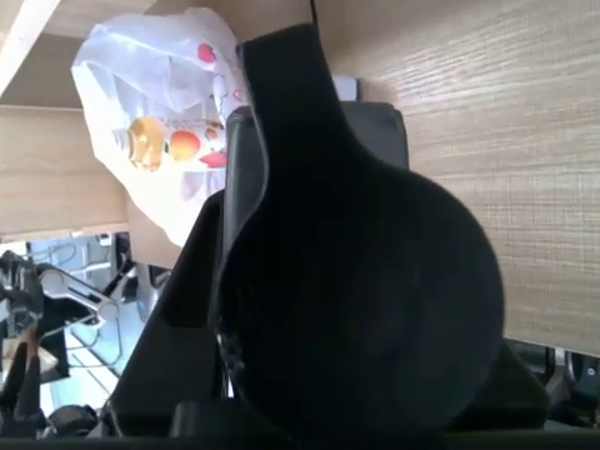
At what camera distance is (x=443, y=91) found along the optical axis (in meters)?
0.361

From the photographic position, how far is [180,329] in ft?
0.271

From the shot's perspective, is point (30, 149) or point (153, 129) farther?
point (30, 149)

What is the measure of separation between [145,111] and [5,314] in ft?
4.174

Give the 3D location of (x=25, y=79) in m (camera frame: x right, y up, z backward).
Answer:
(-0.511, 0.272, -0.714)

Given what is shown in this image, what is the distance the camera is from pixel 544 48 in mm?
307

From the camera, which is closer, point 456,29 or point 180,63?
point 456,29

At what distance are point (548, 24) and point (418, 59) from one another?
9.8 centimetres

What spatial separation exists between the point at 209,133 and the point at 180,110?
0.138m

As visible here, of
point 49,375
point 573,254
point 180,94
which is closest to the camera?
point 573,254

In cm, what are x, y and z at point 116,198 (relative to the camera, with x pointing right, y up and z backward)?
(-41.5, 6.1, -89.1)

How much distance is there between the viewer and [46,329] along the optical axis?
2411mm

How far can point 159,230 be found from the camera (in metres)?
0.761

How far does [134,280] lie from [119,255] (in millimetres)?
226

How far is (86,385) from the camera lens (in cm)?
284.2

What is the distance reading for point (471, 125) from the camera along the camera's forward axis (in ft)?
1.139

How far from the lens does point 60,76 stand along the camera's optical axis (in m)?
0.757

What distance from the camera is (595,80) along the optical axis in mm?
289

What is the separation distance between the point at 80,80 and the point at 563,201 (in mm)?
558

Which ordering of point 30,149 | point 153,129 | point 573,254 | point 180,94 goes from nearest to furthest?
point 573,254 < point 153,129 < point 180,94 < point 30,149

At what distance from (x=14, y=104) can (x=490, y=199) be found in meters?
0.796

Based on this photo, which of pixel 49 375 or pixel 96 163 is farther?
pixel 49 375

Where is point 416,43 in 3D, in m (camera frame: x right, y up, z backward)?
(0.102, 0.161, -0.372)
